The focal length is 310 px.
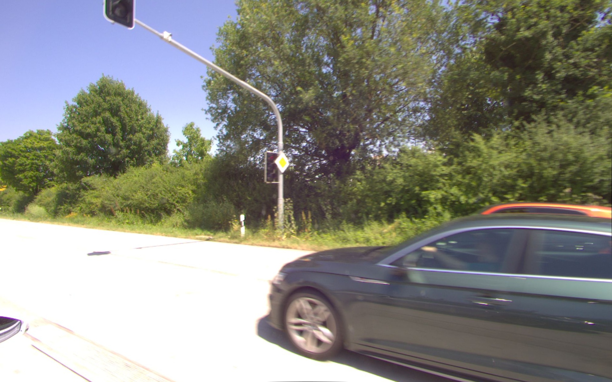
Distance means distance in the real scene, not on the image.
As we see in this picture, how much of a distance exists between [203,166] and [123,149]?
45.9 feet

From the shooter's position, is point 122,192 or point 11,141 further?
point 11,141

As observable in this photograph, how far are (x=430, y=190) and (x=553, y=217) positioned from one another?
1011 cm

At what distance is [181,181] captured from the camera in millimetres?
20949

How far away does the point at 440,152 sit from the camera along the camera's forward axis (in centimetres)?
1391

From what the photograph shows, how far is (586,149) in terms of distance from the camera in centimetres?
939

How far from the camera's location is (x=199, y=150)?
24.6 metres

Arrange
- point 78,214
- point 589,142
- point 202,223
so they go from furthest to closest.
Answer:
point 78,214
point 202,223
point 589,142

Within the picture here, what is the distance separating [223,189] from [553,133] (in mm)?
16276

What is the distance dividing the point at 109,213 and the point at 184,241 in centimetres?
1724

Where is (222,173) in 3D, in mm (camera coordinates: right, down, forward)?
(-5511, -1474, 20459)

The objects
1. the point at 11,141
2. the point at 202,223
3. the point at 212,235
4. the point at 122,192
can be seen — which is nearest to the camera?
the point at 212,235

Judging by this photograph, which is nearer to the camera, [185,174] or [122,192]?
[185,174]

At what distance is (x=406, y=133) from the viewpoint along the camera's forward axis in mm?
12695

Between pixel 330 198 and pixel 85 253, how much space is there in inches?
370

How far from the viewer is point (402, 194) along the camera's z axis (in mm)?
12425

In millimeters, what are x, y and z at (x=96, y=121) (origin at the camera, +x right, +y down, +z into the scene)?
(-19667, -6811, 29253)

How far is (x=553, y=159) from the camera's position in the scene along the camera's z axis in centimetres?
987

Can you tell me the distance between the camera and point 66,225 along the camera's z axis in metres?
20.5

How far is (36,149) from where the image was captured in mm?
42825

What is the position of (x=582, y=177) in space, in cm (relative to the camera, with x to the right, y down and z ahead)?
(825, -55, 934)

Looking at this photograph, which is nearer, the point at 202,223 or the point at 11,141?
the point at 202,223

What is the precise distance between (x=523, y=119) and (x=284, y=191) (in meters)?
10.4
